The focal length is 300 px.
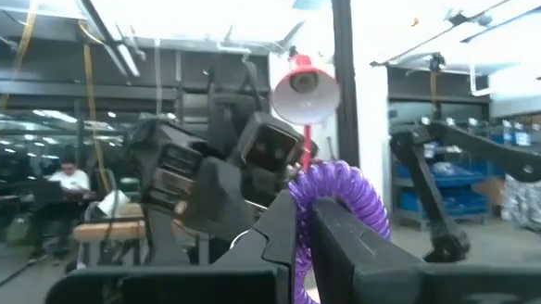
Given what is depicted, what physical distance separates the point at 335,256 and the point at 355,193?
30 mm

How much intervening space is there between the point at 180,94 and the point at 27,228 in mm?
2548

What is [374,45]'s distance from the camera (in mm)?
3186

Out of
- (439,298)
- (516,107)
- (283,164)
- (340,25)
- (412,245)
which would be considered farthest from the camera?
(516,107)

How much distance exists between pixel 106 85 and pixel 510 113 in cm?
590.5

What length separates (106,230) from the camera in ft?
5.286

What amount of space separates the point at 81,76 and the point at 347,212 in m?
4.841

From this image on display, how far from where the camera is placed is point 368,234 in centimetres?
7.1

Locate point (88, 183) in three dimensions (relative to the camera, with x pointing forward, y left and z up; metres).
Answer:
(3.868, 2.336, -0.399)

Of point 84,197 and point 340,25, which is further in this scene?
point 84,197

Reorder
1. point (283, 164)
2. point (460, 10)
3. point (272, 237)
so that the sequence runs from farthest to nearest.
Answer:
point (460, 10) > point (283, 164) > point (272, 237)

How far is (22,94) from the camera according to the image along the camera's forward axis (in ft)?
12.811

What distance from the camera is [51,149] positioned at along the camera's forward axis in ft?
12.833

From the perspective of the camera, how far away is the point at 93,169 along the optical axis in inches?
153.52

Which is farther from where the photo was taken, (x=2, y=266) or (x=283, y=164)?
(x=2, y=266)

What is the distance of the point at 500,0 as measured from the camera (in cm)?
214.3

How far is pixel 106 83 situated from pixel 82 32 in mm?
681

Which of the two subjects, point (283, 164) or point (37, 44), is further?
point (37, 44)

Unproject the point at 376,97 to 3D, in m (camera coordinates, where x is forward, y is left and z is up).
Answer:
(3.702, -1.321, 0.674)

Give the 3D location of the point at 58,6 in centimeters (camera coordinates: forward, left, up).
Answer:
(341.7, 241.0, 166.2)

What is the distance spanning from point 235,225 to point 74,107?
465.3 cm

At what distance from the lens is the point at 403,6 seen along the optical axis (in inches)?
113.67

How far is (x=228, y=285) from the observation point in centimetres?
3.5
